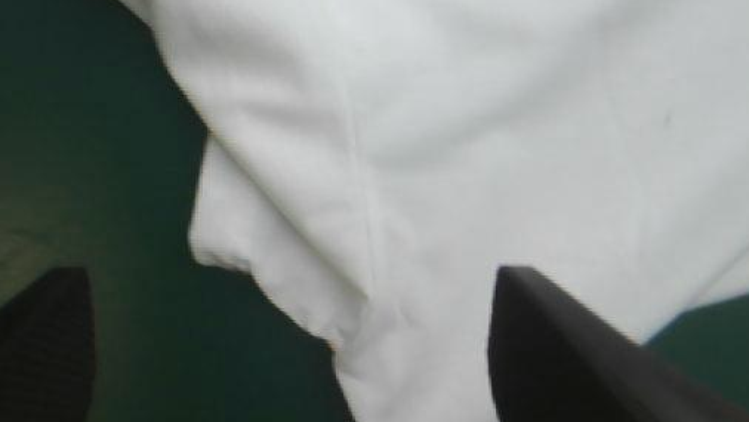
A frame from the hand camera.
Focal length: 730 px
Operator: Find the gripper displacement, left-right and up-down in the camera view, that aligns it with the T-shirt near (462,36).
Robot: Move 6.0 cm right and 1.0 cm up.
